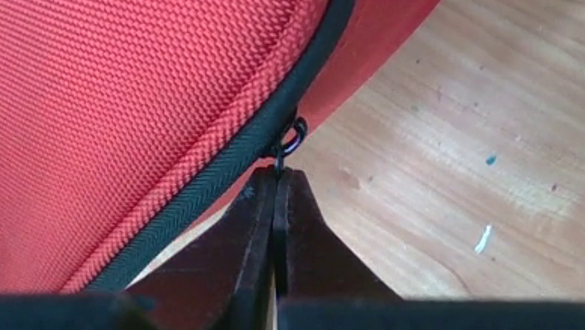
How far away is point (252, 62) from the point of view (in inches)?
4.76

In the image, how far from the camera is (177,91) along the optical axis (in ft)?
0.435

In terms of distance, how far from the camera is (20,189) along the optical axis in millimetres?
176

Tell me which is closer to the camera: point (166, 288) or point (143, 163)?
point (166, 288)

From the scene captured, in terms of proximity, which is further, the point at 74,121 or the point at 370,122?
the point at 370,122

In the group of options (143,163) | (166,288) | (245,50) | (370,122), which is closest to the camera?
(166,288)

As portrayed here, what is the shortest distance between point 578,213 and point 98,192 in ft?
0.459

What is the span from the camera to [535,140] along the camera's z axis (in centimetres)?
19.5

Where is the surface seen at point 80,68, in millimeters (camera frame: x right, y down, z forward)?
(-48, -22, 146)

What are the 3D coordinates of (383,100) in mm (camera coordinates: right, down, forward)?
(31, -22, 216)

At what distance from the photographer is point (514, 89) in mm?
192

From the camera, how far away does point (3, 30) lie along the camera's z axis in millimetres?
156

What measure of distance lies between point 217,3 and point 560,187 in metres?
0.129

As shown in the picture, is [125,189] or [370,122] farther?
[370,122]

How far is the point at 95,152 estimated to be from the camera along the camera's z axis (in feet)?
0.499

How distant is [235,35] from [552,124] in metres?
0.114

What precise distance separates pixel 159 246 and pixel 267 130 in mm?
44

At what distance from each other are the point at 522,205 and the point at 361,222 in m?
0.059

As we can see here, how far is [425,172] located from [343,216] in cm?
4.0

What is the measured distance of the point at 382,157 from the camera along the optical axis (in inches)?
8.87

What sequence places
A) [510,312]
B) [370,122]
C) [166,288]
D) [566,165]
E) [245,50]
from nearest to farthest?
[510,312] < [166,288] < [245,50] < [566,165] < [370,122]

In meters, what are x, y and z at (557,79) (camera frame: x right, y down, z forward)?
(0.077, -0.025, 0.185)

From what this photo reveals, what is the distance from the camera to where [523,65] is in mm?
188
